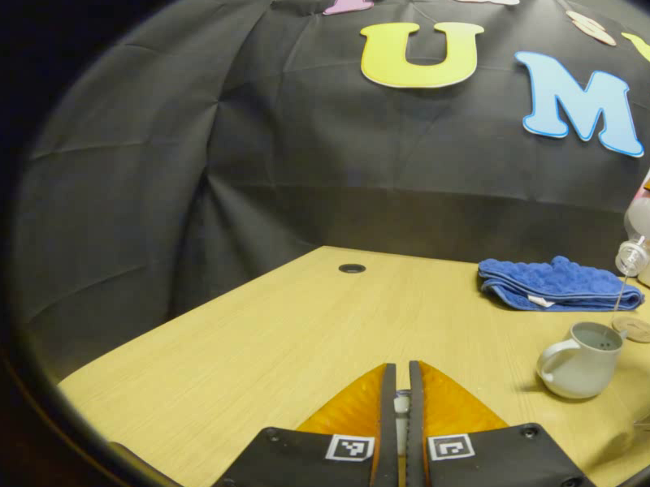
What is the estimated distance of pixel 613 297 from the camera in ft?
0.745

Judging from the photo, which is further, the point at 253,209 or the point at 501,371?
the point at 253,209

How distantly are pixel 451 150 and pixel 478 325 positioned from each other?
45.0 centimetres

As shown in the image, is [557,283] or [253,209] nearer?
[557,283]

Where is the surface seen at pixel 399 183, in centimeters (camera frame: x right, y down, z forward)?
(17.1, -16.4, 58.7)

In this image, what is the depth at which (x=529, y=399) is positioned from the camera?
0.140 meters

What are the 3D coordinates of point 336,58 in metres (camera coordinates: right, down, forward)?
(-0.019, -0.586, 0.563)

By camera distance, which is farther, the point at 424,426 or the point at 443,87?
the point at 443,87

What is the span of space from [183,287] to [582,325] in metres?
0.944

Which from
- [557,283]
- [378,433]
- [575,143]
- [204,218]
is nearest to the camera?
[378,433]

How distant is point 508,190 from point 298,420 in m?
0.624

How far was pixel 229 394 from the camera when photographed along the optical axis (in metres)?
0.197

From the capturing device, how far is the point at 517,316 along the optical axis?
0.978 feet

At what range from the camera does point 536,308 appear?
0.991ft

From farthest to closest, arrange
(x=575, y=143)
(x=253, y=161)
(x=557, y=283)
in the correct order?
(x=253, y=161)
(x=575, y=143)
(x=557, y=283)

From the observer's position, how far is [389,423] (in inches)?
2.81

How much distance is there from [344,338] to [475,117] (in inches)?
23.51

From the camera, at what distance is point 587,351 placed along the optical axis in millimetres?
107

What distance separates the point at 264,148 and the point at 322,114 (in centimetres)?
19.8

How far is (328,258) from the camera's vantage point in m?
0.641

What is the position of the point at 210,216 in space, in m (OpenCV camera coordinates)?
(-0.382, -0.100, 0.798)

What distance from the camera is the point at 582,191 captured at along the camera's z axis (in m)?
0.380

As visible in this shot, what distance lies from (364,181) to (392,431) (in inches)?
24.06
